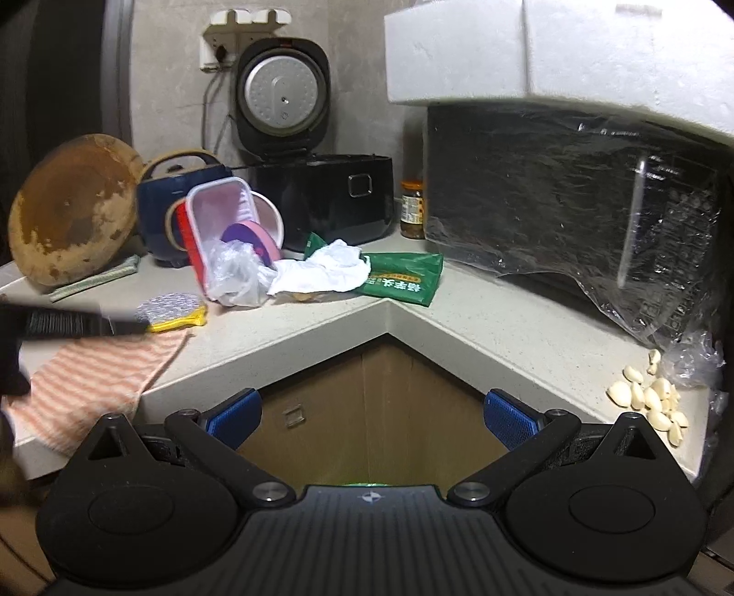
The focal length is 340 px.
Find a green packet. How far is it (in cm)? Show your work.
Location: (401, 276)
Endpoints: (371, 268), (438, 281)
Size in the image = √((438 − 371)² + (281 − 268)²) = 68 px
True size ≈ 10.0 cm
Distance from the camera = focal length × true size ÷ size in the image = 340 × 10.0 ÷ 68 = 50.0 cm
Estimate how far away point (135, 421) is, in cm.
27.8
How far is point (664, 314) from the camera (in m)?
0.29
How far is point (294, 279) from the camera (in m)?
0.44
